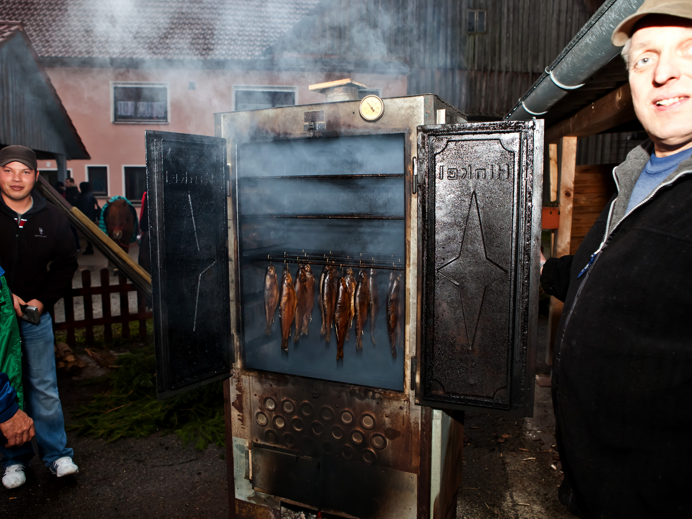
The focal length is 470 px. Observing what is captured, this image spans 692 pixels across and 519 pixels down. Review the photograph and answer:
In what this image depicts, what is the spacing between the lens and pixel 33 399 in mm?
3900

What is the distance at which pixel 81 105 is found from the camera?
669 inches

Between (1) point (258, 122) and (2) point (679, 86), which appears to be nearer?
(2) point (679, 86)

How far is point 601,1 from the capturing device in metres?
14.0

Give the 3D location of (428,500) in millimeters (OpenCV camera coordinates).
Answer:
(524, 1529, 3010)

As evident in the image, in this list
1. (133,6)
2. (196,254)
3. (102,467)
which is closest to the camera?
(196,254)

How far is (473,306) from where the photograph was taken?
2.68m

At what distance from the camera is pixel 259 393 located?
3.36 meters

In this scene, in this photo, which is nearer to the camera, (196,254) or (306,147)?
(196,254)

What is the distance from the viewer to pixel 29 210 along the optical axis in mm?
4018

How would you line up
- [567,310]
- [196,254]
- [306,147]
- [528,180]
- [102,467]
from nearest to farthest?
[567,310], [528,180], [196,254], [306,147], [102,467]

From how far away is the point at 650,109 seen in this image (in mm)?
1585

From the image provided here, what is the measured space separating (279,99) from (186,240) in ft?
44.4

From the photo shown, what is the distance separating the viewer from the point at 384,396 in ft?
9.91

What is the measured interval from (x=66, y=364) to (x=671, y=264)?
710 cm

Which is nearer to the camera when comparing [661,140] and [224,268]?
[661,140]

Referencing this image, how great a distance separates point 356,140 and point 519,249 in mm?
1523

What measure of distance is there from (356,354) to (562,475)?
2212 millimetres

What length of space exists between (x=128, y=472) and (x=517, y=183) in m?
4.15

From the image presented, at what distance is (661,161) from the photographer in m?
1.69

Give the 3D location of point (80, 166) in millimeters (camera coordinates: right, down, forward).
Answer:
(-9963, -3493, 17462)

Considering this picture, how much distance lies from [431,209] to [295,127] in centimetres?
104

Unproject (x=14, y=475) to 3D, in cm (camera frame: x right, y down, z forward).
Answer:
(-281, 183, 392)
